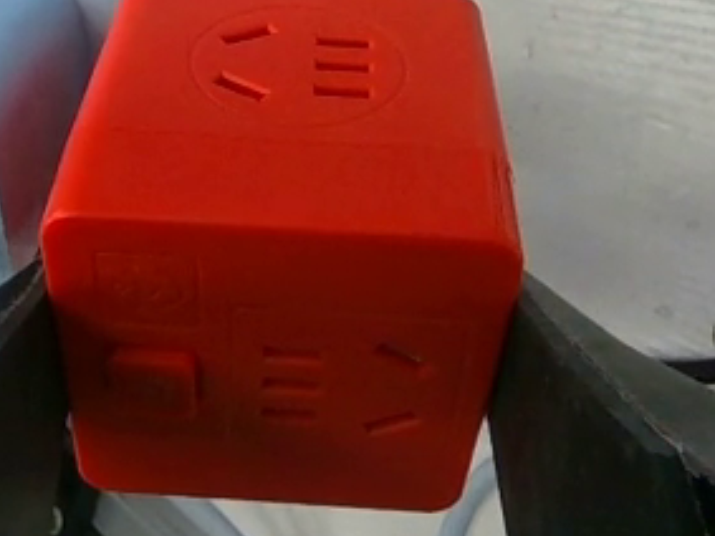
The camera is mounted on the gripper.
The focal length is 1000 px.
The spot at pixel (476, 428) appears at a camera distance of 13.5 centimeters.
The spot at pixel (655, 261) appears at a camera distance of 28.8 centimeters.
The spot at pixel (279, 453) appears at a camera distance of 13.9 centimeters.
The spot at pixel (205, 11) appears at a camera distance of 14.5 centimeters.
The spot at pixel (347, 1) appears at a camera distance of 15.0 centimeters.
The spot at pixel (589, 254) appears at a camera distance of 30.2 centimeters.
